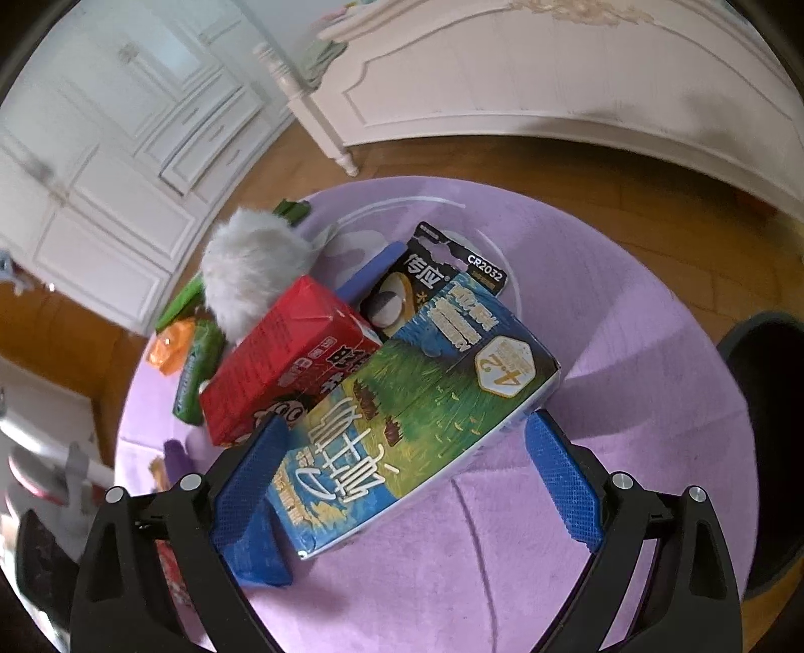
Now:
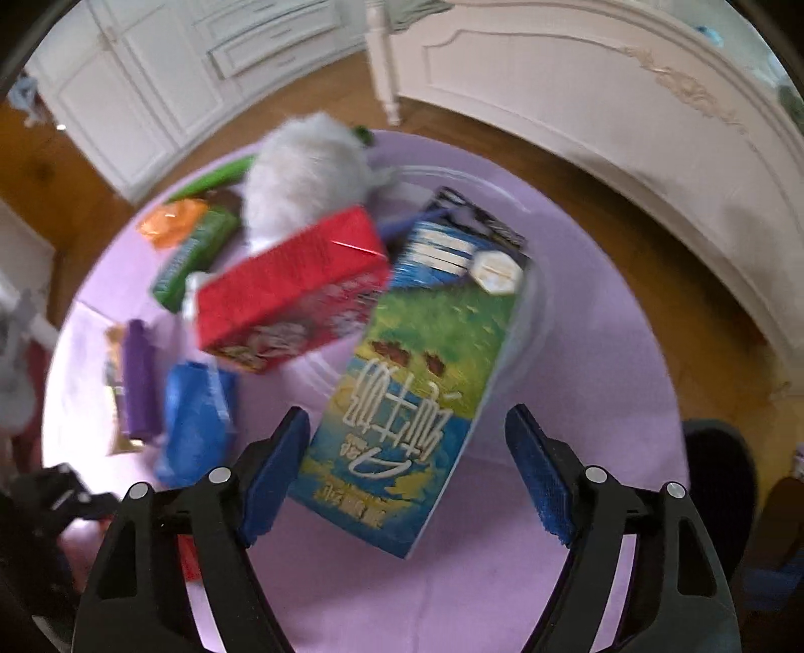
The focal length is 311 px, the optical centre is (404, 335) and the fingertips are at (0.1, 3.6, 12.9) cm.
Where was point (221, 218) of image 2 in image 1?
[207, 330]
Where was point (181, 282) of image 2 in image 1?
[194, 396]
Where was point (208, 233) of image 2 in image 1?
[201, 347]
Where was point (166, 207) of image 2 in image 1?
[161, 335]
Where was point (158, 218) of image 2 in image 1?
[159, 347]
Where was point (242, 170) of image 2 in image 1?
[202, 285]
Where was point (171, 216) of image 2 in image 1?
[168, 342]
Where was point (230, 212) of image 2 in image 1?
[212, 322]
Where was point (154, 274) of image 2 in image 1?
[174, 396]
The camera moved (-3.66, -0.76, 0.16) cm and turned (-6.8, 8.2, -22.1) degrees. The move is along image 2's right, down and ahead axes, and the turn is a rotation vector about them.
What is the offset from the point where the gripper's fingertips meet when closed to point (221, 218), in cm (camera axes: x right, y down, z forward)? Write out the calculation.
Match in image 1: (207, 330)
Lens distortion: significant, but it mostly cancels in the depth
Corrected for the turn = (207, 330) rotated by (6.8, -8.2, 22.1) degrees = (160, 198)
Parallax in x = 160 - 221 = -61 px
Pixels from centre = 160 - 404 = -244 px
Depth = (focal length * move right - pixels from centre * move ahead) / parallax = (311 * (-3.66) - (-244) * 0.16) / (-61) = (-1138.26 - (-39.04)) / (-61) = -1099.22 / (-61) = 18.0 cm
Right of the camera: about -12.9 cm
Down from the camera: about -8.3 cm
From the fingertips = (right, down, depth) - fingertips = (-12.9, -8.3, 18.0) - (0.1, 3.6, 12.9) = (-13.0, -11.9, 5.1) cm
Is that point where the fingertips would close? no
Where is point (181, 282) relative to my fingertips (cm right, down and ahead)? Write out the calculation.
Match in image 1: (194, 396)
Lens distortion: too large to triangulate
Estimated depth: about 16.6 cm
Right of the camera: about -14.9 cm
Down from the camera: about -3.6 cm
From the fingertips = (right, down, depth) - fingertips = (-14.9, -3.6, 16.6) - (0.1, 3.6, 12.9) = (-15.0, -7.2, 3.7) cm
Is that point where the fingertips would close? no
